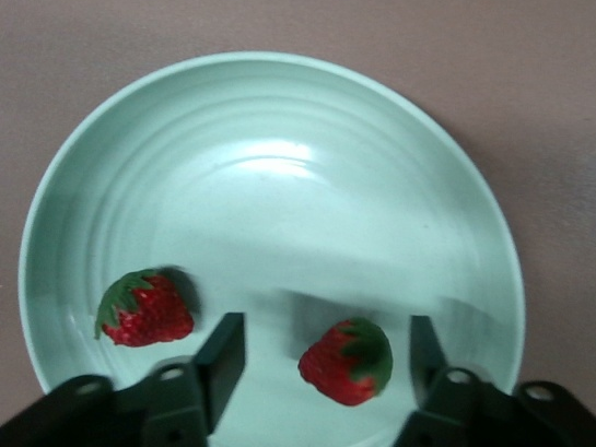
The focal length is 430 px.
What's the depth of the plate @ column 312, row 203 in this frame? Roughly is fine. 18cm from the camera.
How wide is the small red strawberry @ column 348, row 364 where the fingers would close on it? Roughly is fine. I'd say 3cm.
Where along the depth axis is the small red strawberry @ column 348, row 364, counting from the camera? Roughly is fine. About 16cm from the camera.
